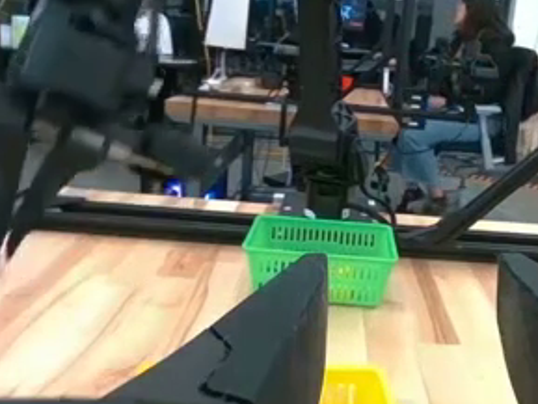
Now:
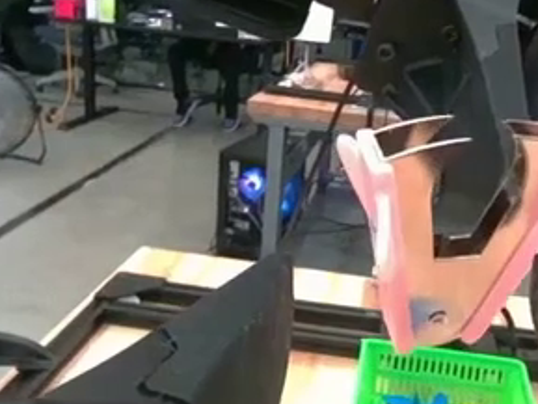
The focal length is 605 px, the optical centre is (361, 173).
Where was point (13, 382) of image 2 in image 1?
out of view
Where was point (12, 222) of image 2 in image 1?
out of view
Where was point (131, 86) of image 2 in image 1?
hidden
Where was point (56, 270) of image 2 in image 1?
out of view
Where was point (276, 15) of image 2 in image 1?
moved
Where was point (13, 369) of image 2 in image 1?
out of view
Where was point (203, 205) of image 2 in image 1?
hidden
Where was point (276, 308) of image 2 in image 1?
on the gripper
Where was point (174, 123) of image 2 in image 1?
hidden
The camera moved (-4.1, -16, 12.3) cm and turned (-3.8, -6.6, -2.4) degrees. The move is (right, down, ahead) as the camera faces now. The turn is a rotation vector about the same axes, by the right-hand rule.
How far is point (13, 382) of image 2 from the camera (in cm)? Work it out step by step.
Match in image 1: out of view, so can't triangulate
Depth ≈ 52.9 cm
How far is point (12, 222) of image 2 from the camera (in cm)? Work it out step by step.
Match in image 1: out of view, so can't triangulate
Depth ≈ 284.1 cm
